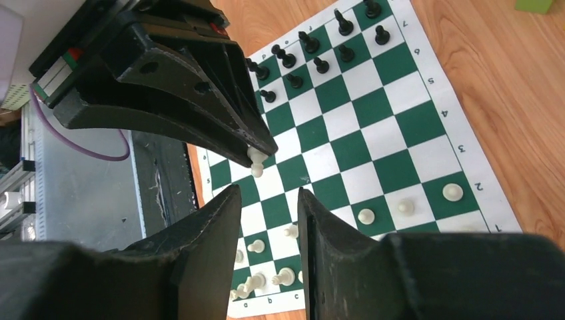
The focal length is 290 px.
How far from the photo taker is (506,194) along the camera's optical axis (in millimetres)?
244

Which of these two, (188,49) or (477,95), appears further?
(477,95)

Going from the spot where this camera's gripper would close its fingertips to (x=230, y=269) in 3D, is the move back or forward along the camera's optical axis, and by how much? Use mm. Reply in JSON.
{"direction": "back", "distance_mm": 28}

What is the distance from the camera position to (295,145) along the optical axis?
0.35 m

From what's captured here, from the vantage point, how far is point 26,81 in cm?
12.5

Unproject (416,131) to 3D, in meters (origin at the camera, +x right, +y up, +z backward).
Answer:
(0.137, 0.027, -0.286)

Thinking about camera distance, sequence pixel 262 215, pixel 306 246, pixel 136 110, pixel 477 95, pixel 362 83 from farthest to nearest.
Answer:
1. pixel 262 215
2. pixel 362 83
3. pixel 477 95
4. pixel 136 110
5. pixel 306 246

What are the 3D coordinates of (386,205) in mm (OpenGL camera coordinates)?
(109, -47, -290)

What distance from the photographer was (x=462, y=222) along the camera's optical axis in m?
0.26

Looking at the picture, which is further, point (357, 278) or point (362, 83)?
point (362, 83)

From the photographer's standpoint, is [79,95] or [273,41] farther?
[273,41]

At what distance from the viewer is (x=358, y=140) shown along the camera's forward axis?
31.4cm

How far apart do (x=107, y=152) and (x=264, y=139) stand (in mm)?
486

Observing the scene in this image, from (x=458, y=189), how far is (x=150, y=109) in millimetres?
259

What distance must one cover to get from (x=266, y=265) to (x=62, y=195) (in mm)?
549

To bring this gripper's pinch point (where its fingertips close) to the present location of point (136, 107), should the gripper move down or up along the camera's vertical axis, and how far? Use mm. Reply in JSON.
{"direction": "up", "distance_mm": 43}

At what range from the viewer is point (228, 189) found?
0.14 m

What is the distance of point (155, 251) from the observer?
0.225ft

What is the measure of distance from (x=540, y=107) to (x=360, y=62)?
168 mm

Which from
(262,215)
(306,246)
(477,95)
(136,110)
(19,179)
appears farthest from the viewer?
(19,179)

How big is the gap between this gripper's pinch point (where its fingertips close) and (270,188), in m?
0.21

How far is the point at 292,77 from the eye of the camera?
13.96 inches

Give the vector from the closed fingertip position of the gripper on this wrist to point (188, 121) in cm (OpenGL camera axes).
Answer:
(-4.8, 4.0, -2.1)

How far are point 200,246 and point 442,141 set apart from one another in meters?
0.27

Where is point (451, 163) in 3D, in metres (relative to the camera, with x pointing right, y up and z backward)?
(0.161, -0.005, -0.266)

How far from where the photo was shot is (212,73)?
0.18 meters

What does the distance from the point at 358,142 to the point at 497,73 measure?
0.14 meters
